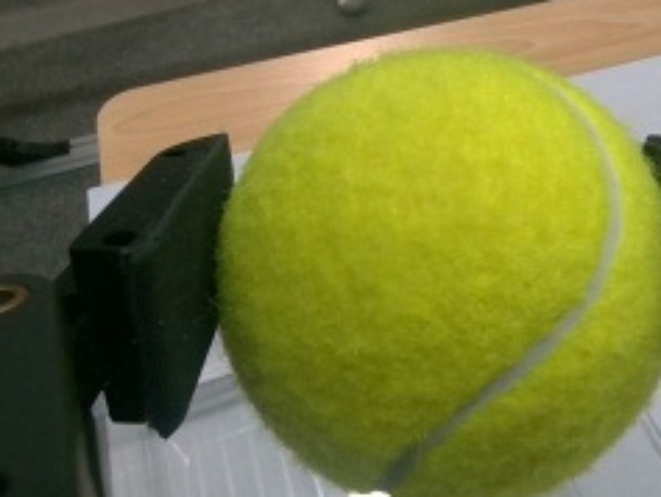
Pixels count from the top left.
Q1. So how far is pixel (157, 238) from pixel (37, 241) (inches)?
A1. 49.6 in

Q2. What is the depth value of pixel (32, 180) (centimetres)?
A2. 131.6 cm

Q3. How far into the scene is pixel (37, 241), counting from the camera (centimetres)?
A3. 122.4 cm

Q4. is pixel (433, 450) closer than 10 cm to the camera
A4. Yes

